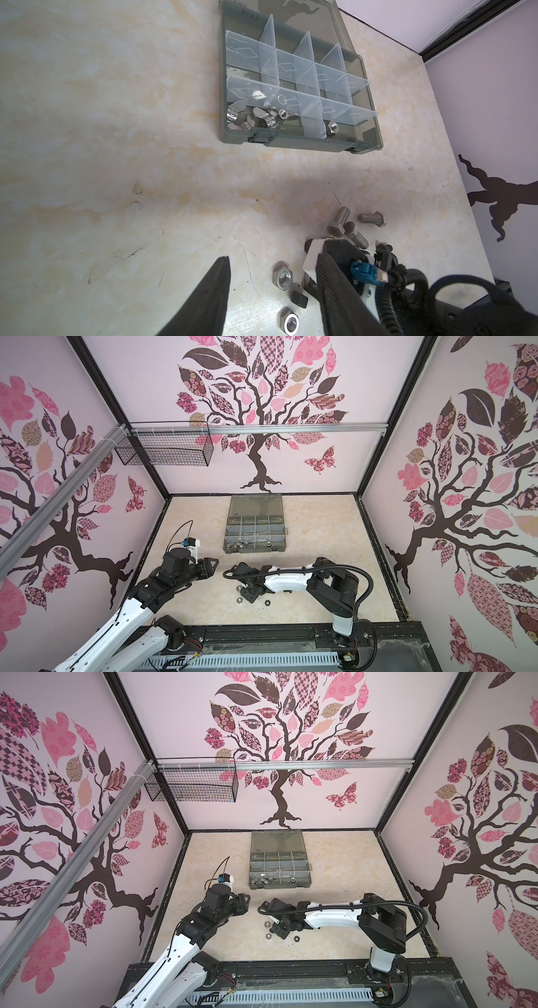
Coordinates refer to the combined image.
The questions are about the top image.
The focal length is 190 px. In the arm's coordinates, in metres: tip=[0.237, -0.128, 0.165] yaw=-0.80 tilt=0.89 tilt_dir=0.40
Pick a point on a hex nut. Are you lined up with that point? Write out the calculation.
Hex nut: at (332, 128)
Where the gripper would land if lowered straight down: (215, 248)
Gap right in the picture ≈ 0.202 m
Gap up in the picture ≈ 0.197 m
Picture right, in the arm's axes = (cos(yaw), sin(yaw)) = (cos(-0.80), sin(-0.80)) = (0.697, -0.717)
Picture up, in the arm's axes = (-sin(yaw), cos(yaw)) = (0.717, 0.697)
Move = gap right · picture right + gap up · picture up = 0.202 · (0.697, -0.717) + 0.197 · (0.717, 0.697) = (0.282, -0.008) m
Target = tip + move = (0.237, -0.128) + (0.282, -0.008) = (0.519, -0.136) m
Length of the move = √(0.282² + (-0.008)²) = 0.282 m
Lined up (within 0.02 m)? 0.282 ≥ 0.02, so no
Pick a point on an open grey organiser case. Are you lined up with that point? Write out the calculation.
Open grey organiser case: at (291, 143)
Where the gripper would land if lowered straight down: (215, 248)
Gap right in the picture ≈ 0.093 m
Gap up in the picture ≈ 0.135 m
Picture right, in the arm's axes = (cos(yaw), sin(yaw)) = (cos(-0.80), sin(-0.80)) = (0.697, -0.717)
Picture up, in the arm's axes = (-sin(yaw), cos(yaw)) = (0.717, 0.697)
Move = gap right · picture right + gap up · picture up = 0.093 · (0.697, -0.717) + 0.135 · (0.717, 0.697) = (0.162, 0.027) m
Target = tip + move = (0.237, -0.128) + (0.162, 0.027) = (0.399, -0.101) m
Length of the move = √(0.162² + 0.027²) = 0.164 m
Lined up (within 0.02 m)? 0.164 ≥ 0.02, so no
